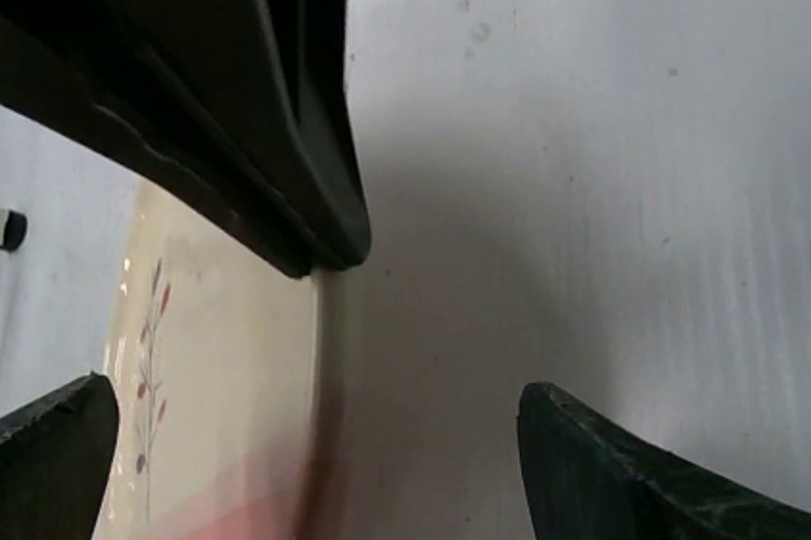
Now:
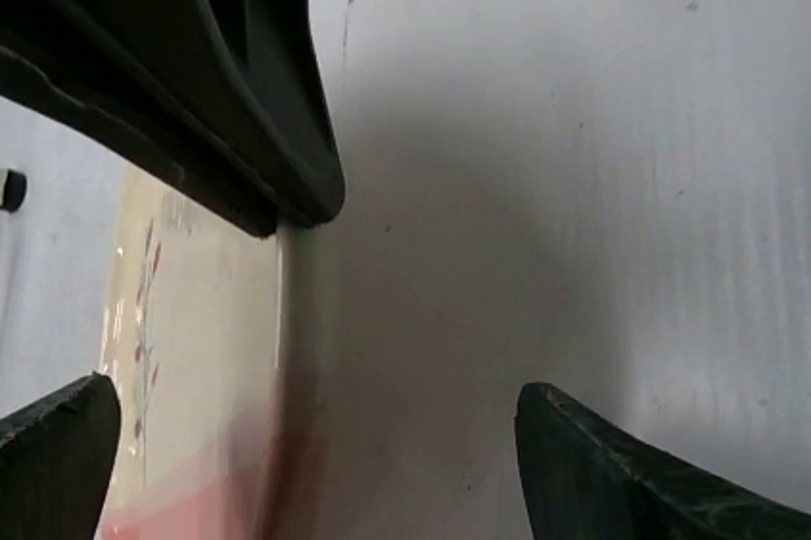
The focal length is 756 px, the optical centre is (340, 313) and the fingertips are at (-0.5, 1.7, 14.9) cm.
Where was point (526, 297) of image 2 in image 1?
[523, 333]
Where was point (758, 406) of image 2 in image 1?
[740, 439]
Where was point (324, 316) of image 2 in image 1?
[347, 347]
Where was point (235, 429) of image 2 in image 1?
[253, 460]
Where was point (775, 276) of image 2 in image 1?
[754, 318]
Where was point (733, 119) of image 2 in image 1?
[712, 174]
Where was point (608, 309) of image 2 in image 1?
[600, 345]
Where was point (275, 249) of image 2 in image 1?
[309, 289]
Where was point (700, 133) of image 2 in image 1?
[682, 185]
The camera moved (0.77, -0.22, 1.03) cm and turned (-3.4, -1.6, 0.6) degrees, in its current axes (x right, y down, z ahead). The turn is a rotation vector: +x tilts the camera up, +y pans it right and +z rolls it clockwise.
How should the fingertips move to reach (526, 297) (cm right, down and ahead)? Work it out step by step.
Same point in image 1: (523, 333)
Lens distortion: small, but the point shifts too little to triangulate reliably
Depth ≈ 20.2 cm
Right of the camera = (x − centre x) × depth ÷ focal length = (526 − 340) × 20.2 ÷ 756 = 5.0 cm
Down from the camera = (y − centre y) × depth ÷ focal length = (297 − 313) × 20.2 ÷ 756 = -0.4 cm
From the fingertips = (right, down, depth) − fingertips = (5.0, -0.4, 20.2) − (-0.5, 1.7, 14.9) = (5.5, -2.1, 5.3) cm
Between the fingers? no
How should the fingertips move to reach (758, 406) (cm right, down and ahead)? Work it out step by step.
Same point in image 1: (740, 439)
Lens distortion: small, but the point shifts too little to triangulate reliably
Depth ≈ 16.2 cm
Right of the camera = (x − centre x) × depth ÷ focal length = (758 − 340) × 16.2 ÷ 756 = 9.0 cm
Down from the camera = (y − centre y) × depth ÷ focal length = (406 − 313) × 16.2 ÷ 756 = 2.0 cm
From the fingertips = (right, down, depth) − fingertips = (9.0, 2.0, 16.2) − (-0.5, 1.7, 14.9) = (9.5, 0.3, 1.3) cm
Between the fingers? no
